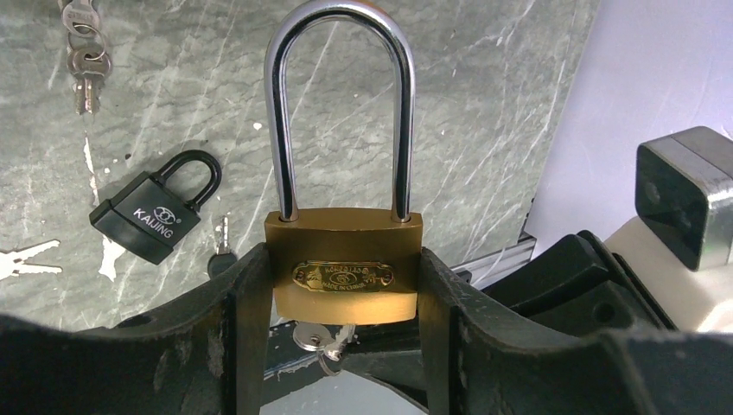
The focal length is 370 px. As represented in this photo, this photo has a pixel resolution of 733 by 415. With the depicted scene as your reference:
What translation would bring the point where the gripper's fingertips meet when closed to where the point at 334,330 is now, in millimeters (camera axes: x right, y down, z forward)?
(-8, 37, 20)

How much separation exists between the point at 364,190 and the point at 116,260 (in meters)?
0.234

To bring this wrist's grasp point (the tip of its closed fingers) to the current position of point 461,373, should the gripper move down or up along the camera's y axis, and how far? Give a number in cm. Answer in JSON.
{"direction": "down", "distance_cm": 1.7}

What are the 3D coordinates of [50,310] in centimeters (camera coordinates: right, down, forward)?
(-23.6, 7.6, 27.6)

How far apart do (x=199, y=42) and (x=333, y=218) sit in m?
0.202

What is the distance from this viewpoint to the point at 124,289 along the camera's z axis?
301 mm

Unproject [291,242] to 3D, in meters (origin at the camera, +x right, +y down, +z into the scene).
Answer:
(-0.026, 0.011, 0.131)

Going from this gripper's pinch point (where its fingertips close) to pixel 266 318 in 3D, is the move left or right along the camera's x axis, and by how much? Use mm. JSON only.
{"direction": "left", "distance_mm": 26}

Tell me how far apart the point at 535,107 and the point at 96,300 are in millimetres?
556

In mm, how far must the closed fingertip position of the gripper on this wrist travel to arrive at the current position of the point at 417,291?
30

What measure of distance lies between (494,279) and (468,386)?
0.641m

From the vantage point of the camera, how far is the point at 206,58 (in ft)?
0.871

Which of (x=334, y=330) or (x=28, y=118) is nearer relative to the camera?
(x=334, y=330)

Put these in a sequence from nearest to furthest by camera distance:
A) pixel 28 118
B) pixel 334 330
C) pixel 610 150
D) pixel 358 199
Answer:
pixel 334 330 < pixel 28 118 < pixel 358 199 < pixel 610 150

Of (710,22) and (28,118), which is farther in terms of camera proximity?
(710,22)

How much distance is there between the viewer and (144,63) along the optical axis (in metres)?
0.246

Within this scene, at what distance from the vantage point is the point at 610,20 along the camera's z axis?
55.0 cm

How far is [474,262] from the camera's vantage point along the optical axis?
60.8 centimetres

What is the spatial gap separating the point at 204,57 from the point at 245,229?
0.488 ft

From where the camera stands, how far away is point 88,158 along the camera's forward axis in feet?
0.820

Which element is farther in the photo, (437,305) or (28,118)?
(28,118)

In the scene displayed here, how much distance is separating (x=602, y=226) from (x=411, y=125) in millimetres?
612

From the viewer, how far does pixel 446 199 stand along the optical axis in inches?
19.56

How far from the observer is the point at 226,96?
285 mm

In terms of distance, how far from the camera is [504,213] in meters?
0.602

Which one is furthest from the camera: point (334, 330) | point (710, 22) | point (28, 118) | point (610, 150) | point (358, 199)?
point (610, 150)

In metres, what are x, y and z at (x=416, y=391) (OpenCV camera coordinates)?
(0.024, 0.087, 0.177)
